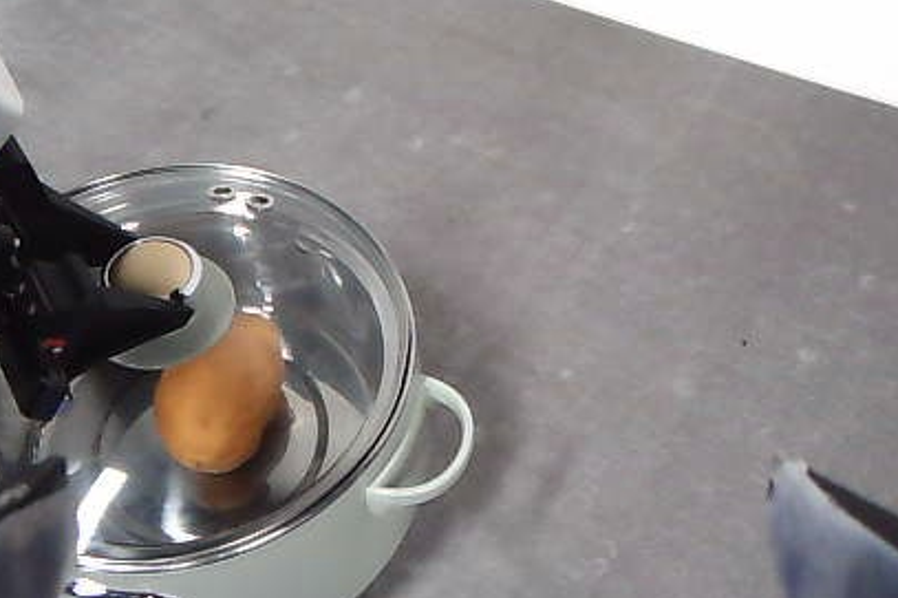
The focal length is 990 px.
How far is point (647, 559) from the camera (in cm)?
57.0
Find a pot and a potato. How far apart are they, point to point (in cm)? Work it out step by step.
Pot: at (296, 557), depth: about 45.9 cm
Potato: at (223, 396), depth: about 52.5 cm
Difference across the image: about 8.2 cm
Depth difference = 52.5 - 45.9 = 6.6 cm
Distance = sqrt(difference across the image^2 + depth difference^2) = sqrt(8.2^2 + 6.6^2) = 10.5 cm
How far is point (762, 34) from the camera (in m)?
0.841
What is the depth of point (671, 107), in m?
0.819
